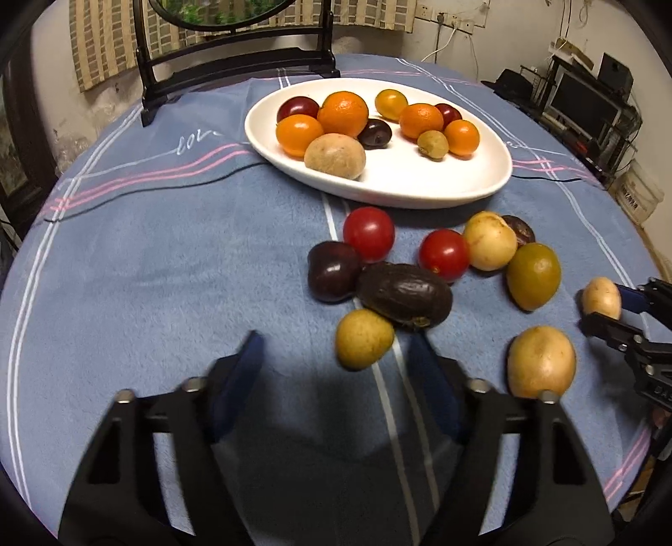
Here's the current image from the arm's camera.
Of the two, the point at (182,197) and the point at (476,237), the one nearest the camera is the point at (476,237).
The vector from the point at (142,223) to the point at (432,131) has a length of 25.9 centimeters.
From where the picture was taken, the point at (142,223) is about 16.0 centimeters away.
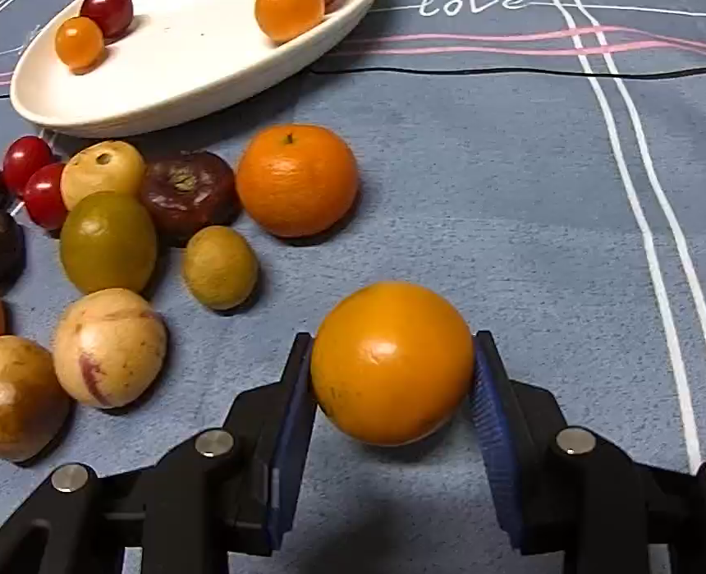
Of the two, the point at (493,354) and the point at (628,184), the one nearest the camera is the point at (493,354).
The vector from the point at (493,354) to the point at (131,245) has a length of 12.4 centimeters.
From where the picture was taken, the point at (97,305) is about 14.8 centimeters away.
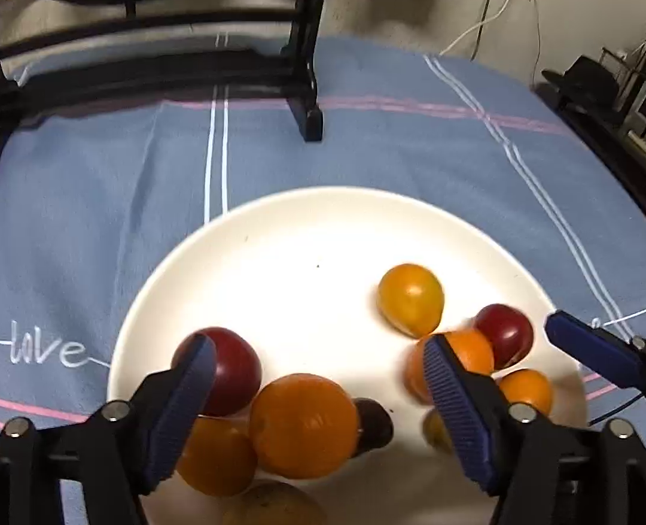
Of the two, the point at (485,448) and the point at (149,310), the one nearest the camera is the point at (485,448).
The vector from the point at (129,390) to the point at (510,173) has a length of 37.1 centimeters.
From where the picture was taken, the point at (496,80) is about 49.7 centimeters away.
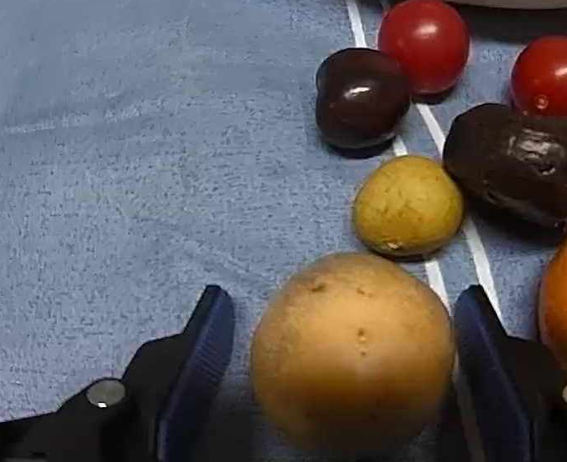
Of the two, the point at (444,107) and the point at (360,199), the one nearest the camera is the point at (360,199).
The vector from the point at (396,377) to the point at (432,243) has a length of 4.3 centimeters.
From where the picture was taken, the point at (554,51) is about 13.4 centimeters away.
